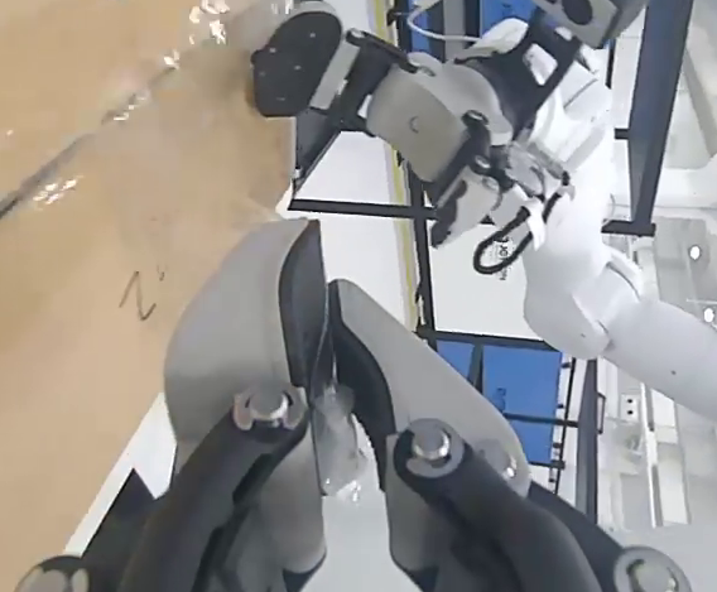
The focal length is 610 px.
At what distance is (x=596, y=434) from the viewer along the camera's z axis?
1.57 meters

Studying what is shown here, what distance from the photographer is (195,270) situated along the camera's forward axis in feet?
0.90

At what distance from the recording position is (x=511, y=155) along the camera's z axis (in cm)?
33.0

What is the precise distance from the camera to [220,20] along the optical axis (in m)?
0.26

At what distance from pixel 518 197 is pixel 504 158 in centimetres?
5.2

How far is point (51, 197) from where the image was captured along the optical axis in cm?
18.2

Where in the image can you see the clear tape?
(331,418)

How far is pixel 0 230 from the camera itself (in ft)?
0.54

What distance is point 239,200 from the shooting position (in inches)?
12.07

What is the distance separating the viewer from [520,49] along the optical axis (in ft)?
1.13

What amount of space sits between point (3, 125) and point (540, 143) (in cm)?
30.8

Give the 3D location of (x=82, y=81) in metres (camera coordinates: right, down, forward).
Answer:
(-0.087, -0.068, 0.188)

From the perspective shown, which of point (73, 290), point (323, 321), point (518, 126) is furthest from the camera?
point (518, 126)

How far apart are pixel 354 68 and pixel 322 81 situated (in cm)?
1.7

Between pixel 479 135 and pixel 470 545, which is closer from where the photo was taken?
pixel 470 545

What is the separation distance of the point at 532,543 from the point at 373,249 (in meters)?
3.09

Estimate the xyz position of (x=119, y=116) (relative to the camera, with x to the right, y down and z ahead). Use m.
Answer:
(-0.083, -0.062, 0.207)
